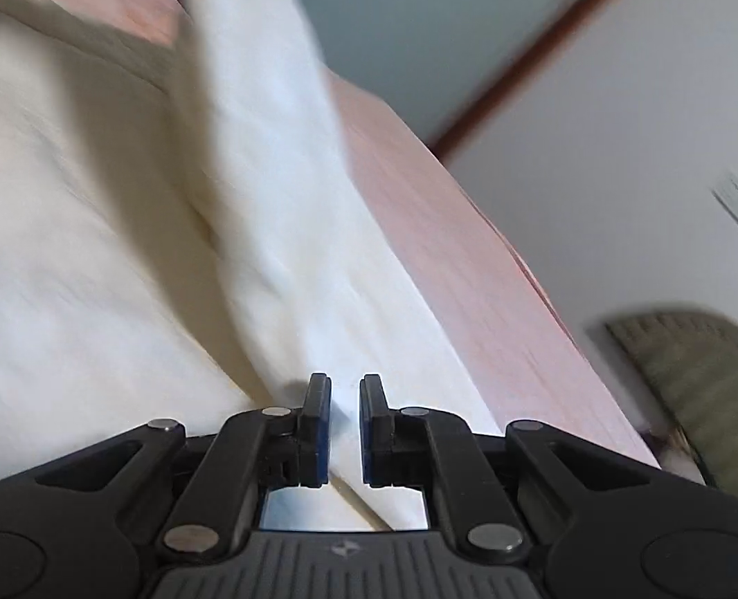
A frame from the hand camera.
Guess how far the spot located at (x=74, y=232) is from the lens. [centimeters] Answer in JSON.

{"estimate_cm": 15.5}

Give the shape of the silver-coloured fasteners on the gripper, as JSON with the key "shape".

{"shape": "round"}

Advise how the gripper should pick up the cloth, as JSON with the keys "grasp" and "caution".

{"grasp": "pinch a raised fold between the two jaws", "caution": "lift slowly so the fabric does not slip or snag"}

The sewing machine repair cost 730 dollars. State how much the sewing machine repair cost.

The sewing machine repair cost 730 dollars.

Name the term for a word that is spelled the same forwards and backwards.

A word spelled the same forwards and backwards is called a palindrome.

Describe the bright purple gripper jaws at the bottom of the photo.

The gripper jaws are not purple but mostly black, with round silver-coloured fasteners.

